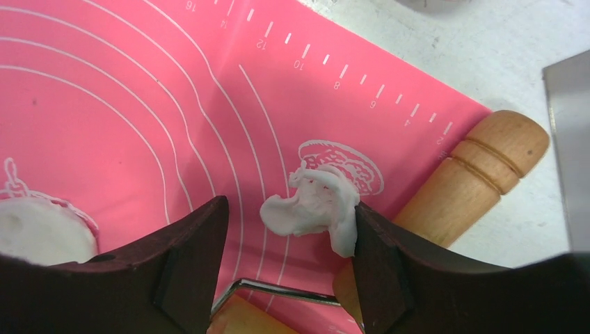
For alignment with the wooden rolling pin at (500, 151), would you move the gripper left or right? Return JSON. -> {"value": "right"}
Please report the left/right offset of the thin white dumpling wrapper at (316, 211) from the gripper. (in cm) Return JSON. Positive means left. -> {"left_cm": -1.4}
